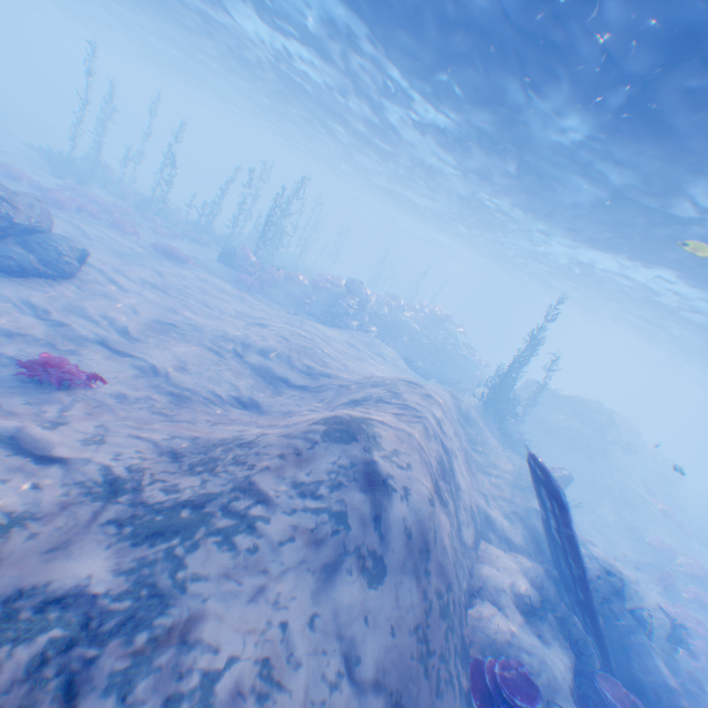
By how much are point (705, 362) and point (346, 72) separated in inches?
1649

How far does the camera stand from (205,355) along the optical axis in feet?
37.3

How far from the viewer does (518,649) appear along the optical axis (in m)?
6.68

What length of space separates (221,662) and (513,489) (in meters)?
10.9

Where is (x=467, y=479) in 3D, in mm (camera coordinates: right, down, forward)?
(3236, 3583, 10102)

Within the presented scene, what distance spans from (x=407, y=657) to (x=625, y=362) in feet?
315

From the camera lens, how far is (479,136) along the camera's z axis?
16.1 meters

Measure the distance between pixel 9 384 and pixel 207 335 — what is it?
6.14 m

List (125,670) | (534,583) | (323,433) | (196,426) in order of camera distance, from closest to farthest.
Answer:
(125,670)
(323,433)
(196,426)
(534,583)

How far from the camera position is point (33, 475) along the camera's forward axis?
457 cm

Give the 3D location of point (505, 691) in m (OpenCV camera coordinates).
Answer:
(2.46, 5.51, 5.77)

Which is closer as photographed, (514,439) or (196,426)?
(196,426)

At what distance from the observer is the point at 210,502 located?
4578 mm

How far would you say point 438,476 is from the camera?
7.34 meters

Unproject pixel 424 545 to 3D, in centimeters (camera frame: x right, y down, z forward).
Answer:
(107, 292, 538)

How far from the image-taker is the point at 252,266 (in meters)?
25.0

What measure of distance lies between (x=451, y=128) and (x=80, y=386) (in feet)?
59.4

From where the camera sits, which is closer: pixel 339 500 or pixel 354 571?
pixel 354 571

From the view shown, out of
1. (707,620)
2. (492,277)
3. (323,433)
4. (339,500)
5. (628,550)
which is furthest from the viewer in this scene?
(492,277)

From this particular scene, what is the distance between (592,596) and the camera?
25.0 feet

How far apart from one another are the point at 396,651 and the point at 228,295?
59.1ft

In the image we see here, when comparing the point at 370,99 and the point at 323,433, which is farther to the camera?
the point at 370,99

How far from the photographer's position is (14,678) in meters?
2.78
